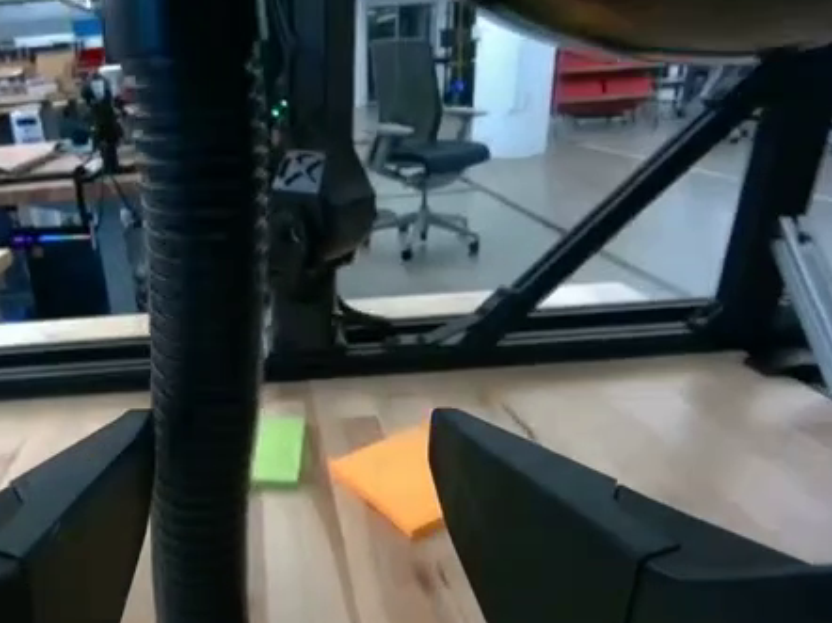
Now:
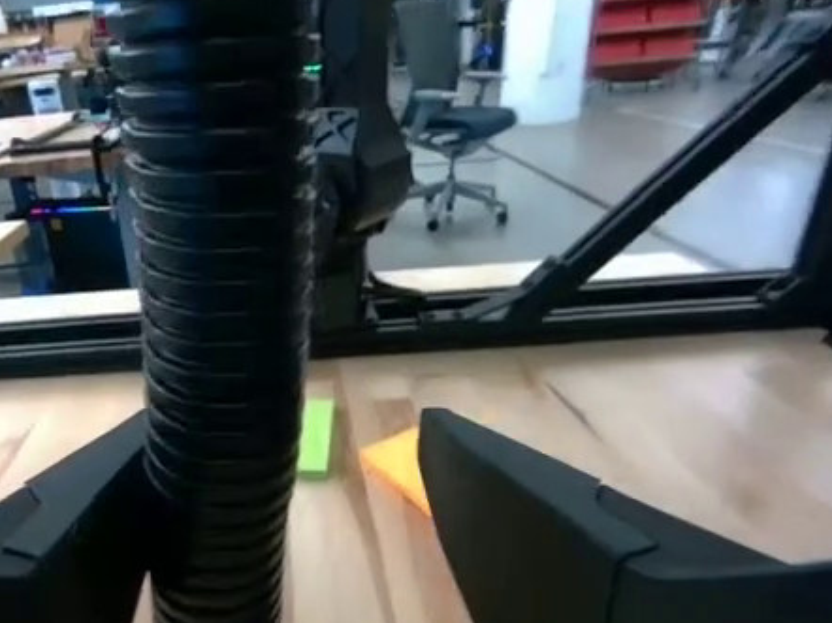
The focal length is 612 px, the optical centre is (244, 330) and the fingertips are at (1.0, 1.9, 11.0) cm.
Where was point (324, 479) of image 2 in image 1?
[295, 488]
